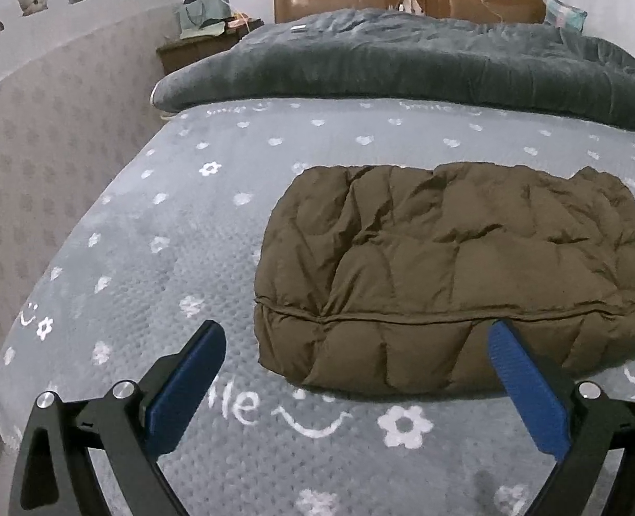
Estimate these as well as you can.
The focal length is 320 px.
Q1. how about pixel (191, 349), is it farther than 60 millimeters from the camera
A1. Yes.

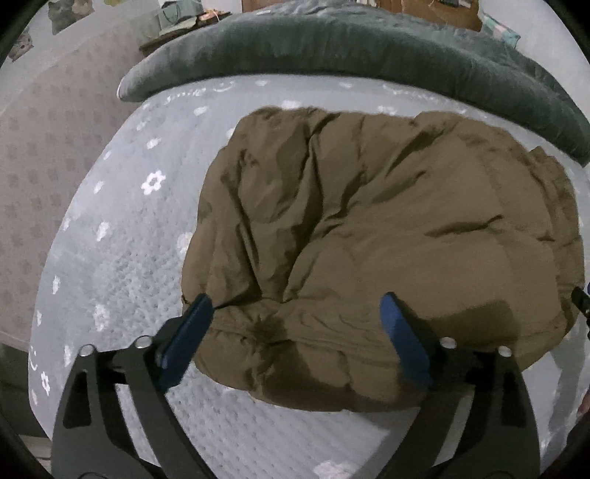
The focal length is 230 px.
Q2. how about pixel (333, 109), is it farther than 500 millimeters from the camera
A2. No.

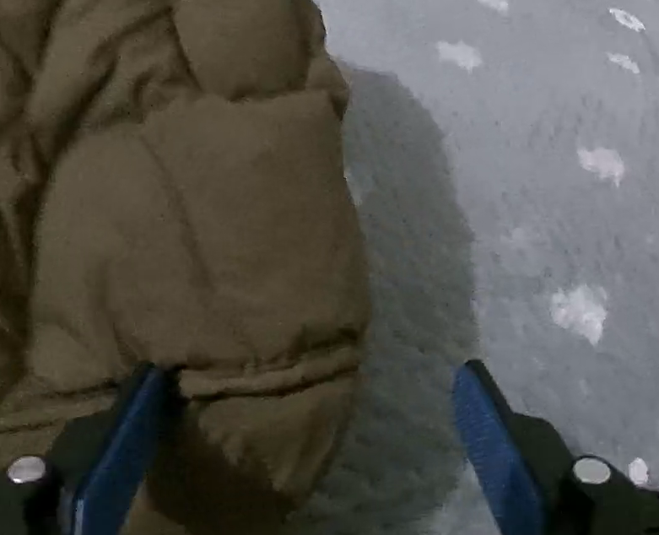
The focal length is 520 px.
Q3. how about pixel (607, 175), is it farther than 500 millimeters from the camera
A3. No.

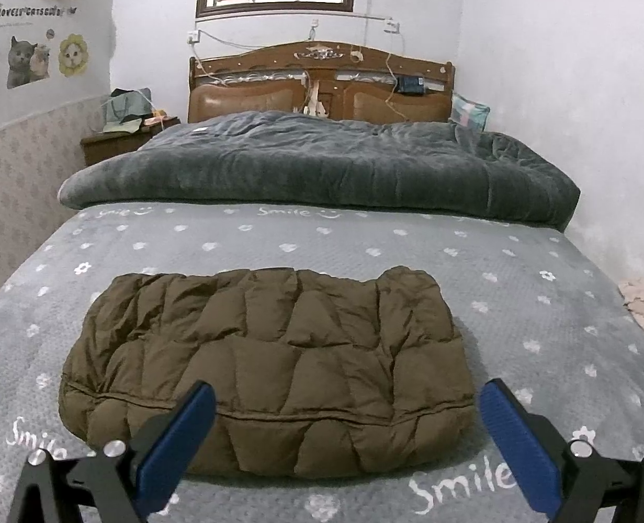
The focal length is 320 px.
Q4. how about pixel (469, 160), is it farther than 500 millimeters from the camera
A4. Yes.

